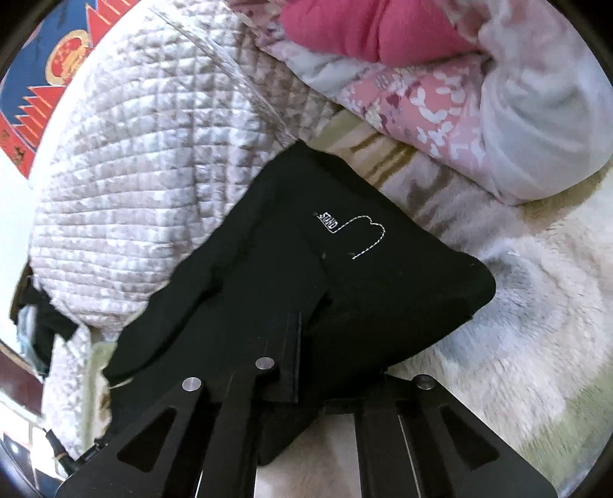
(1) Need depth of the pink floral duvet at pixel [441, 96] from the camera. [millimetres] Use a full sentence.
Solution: From where the picture was taken, the pink floral duvet at pixel [441, 96] is about 128 mm away.
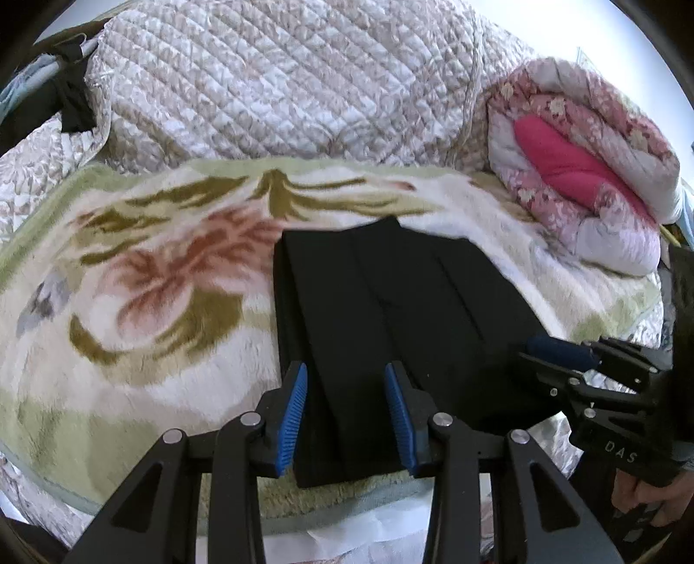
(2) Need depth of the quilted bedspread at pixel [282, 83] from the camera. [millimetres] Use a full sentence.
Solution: From where the picture was taken, the quilted bedspread at pixel [282, 83] is about 362 mm away.
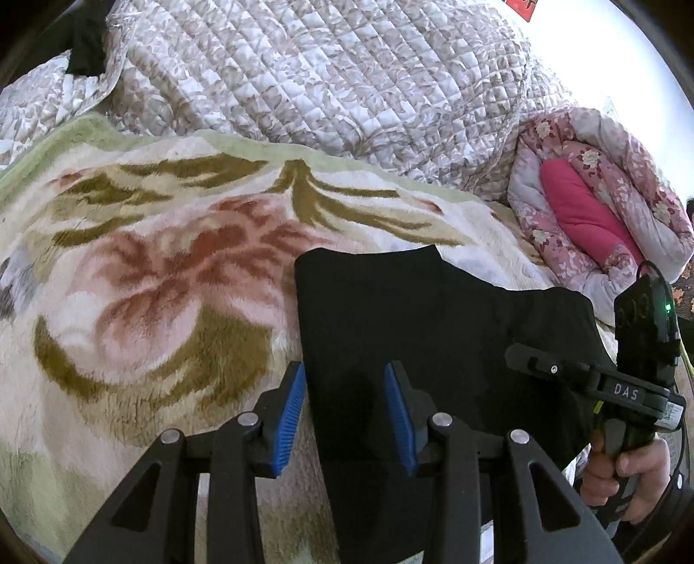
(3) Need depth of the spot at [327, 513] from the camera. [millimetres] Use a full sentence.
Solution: From where the picture was taken, the spot at [327, 513] is about 96 mm away.
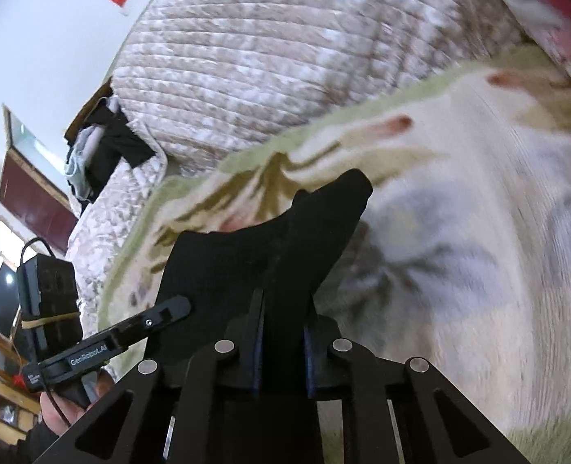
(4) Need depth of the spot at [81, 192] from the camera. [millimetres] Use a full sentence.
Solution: From where the picture was taken, the spot at [81, 192] is about 613 mm away.
